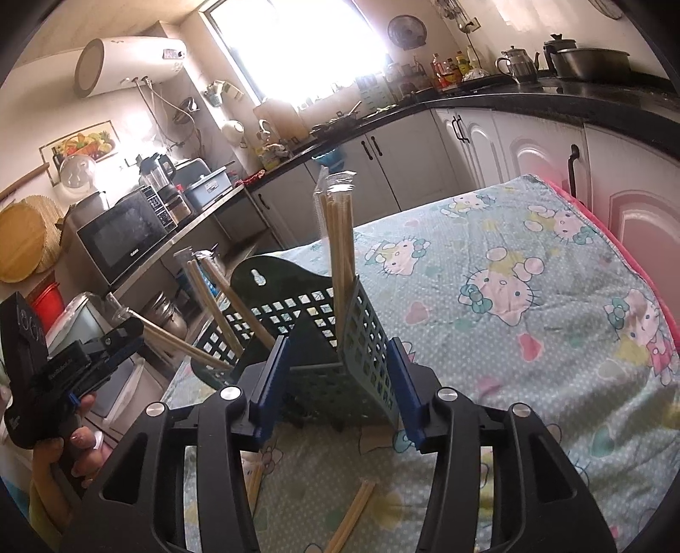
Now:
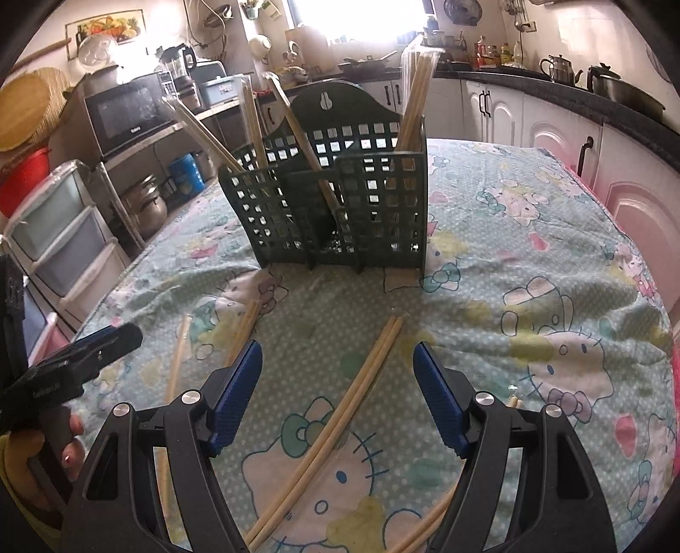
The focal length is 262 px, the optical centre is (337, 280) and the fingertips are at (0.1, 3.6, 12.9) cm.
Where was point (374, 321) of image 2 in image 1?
[352, 483]
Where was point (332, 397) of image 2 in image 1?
[321, 544]
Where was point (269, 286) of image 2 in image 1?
[267, 447]
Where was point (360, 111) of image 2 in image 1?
[292, 286]
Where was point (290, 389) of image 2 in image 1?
[291, 536]
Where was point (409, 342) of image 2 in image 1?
[380, 503]
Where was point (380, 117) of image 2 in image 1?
[313, 286]
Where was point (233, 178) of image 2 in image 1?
[204, 365]
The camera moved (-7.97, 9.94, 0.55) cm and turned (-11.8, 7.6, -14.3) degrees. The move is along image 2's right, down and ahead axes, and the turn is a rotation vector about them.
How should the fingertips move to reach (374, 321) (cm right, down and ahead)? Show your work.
In image 1: (352, 483)
Lens distortion: too large to triangulate
Depth by eye ≈ 19.5 cm
Right of the camera ≈ 2.8 cm
Down from the camera ≈ 3.2 cm
From the fingertips = (right, down, depth) - fingertips = (2.8, 3.2, 19.5) - (0.1, 3.6, 12.9) = (2.7, -0.4, 6.6) cm
Between the fingers? no
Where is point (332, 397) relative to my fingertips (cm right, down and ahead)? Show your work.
In image 1: (321, 544)
Lens distortion: too large to triangulate
Depth by eye ≈ 15.8 cm
Right of the camera ≈ -0.3 cm
Down from the camera ≈ 7.6 cm
From the fingertips = (right, down, depth) - fingertips = (-0.3, 7.6, 15.8) - (0.1, 3.6, 12.9) = (-0.4, 4.0, 2.9) cm
Between the fingers? no
